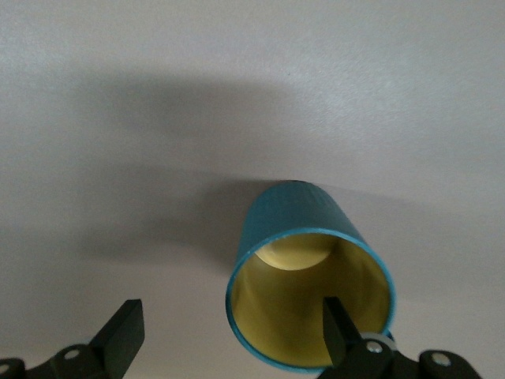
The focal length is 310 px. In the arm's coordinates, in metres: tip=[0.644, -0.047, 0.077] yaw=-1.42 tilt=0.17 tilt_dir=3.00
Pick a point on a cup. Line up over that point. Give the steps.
Cup: at (307, 276)
Where the gripper would land: (234, 301)
Error right in the picture ≈ 0.048 m
Error up in the picture ≈ -0.023 m, ignoring height (the point only appears above the landing spot because of the viewpoint)
Picture right, in the arm's axes = (cos(yaw), sin(yaw)) = (cos(-1.42), sin(-1.42)) = (0.150, -0.989)
Picture up, in the arm's axes = (-sin(yaw), cos(yaw)) = (0.989, 0.150)
Move = error right × picture right + error up × picture up = 0.048 × (0.150, -0.989) + (-0.023) × (0.989, 0.150) = (-0.016, -0.051) m
New position = tip + move = (0.644, -0.047) + (-0.016, -0.051) = (0.628, -0.098) m
Distance to move = √((-0.016)² + (-0.051)²) = 0.053 m
Lined up before moving (within 0.02 m)? 0.053 ≥ 0.02, so no
